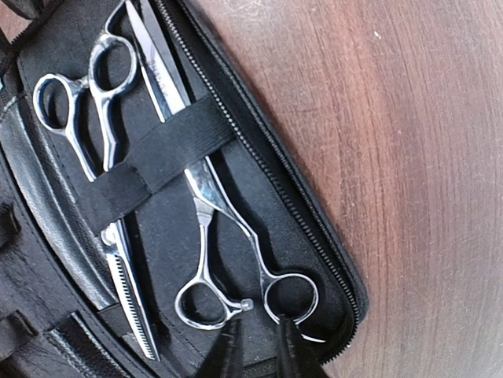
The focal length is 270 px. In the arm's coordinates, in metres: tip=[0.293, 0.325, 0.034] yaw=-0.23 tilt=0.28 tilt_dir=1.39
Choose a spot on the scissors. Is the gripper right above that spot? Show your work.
Scissors: at (114, 236)
Going straight down, the gripper lands at: (259, 310)
Gap right in the image: about -0.058 m
Gap up in the image: about 0.035 m
Image right, in the arm's axes = (cos(yaw), sin(yaw)) = (cos(-0.23), sin(-0.23)) = (0.974, -0.228)
Image up, in the arm's axes = (-sin(yaw), cos(yaw)) = (0.228, 0.974)
Move = gap right * image right + gap up * image up = -0.058 * (0.974, -0.228) + 0.035 * (0.228, 0.974) = (-0.049, 0.047) m
New position = tip + move = (0.293, 0.325) + (-0.049, 0.047) = (0.244, 0.372) m
Distance to move = sqrt((-0.049)^2 + 0.047^2) = 0.068 m
Lined up (within 0.02 m)? 0.068 >= 0.02, so no
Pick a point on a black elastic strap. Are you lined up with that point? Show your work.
Black elastic strap: at (198, 131)
Going straight down, the gripper lands at: (259, 310)
Gap right in the image: about -0.020 m
Gap up in the image: about 0.073 m
Image right, in the arm's axes = (cos(yaw), sin(yaw)) = (cos(-0.23), sin(-0.23)) = (0.974, -0.228)
Image up, in the arm's axes = (-sin(yaw), cos(yaw)) = (0.228, 0.974)
Move = gap right * image right + gap up * image up = -0.020 * (0.974, -0.228) + 0.073 * (0.228, 0.974) = (-0.003, 0.076) m
New position = tip + move = (0.293, 0.325) + (-0.003, 0.076) = (0.290, 0.401) m
Distance to move = sqrt((-0.003)^2 + 0.076^2) = 0.076 m
Lined up (within 0.02 m)? 0.076 >= 0.02, so no
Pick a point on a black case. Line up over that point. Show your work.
Black case: at (55, 257)
Going straight down, the gripper lands at: (259, 310)
Gap right in the image: about -0.099 m
Gap up in the image: about 0.021 m
Image right, in the arm's axes = (cos(yaw), sin(yaw)) = (cos(-0.23), sin(-0.23)) = (0.974, -0.228)
Image up, in the arm's axes = (-sin(yaw), cos(yaw)) = (0.228, 0.974)
Move = gap right * image right + gap up * image up = -0.099 * (0.974, -0.228) + 0.021 * (0.228, 0.974) = (-0.092, 0.043) m
New position = tip + move = (0.293, 0.325) + (-0.092, 0.043) = (0.201, 0.368) m
Distance to move = sqrt((-0.092)^2 + 0.043^2) = 0.102 m
Lined up before moving (within 0.02 m)? 0.102 >= 0.02, so no
